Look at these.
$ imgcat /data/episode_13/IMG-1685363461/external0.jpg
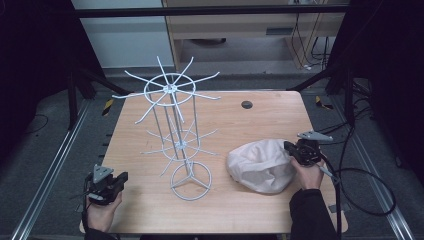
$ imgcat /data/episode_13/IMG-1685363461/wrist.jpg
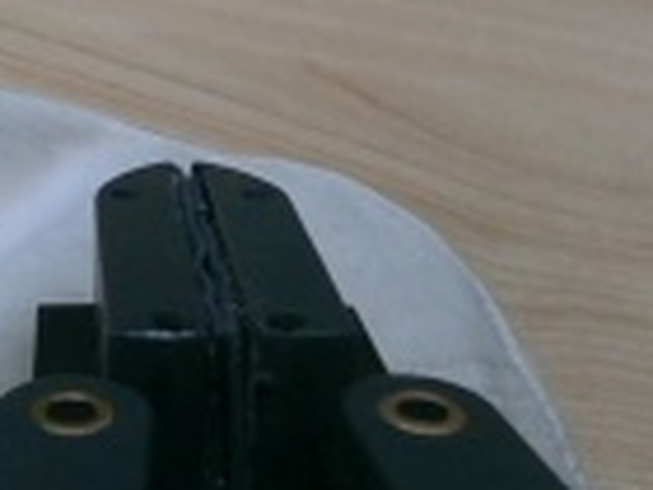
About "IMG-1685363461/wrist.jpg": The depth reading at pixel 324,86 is 22.1 centimetres.
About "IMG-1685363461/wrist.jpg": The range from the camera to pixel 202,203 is 11.7 centimetres.
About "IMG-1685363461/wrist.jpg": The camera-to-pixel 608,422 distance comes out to 18.6 centimetres.
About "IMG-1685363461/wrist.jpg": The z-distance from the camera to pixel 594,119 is 22.3 centimetres.
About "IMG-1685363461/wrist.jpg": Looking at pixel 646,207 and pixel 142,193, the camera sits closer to pixel 142,193.
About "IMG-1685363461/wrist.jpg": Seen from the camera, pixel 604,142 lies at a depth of 22.1 centimetres.
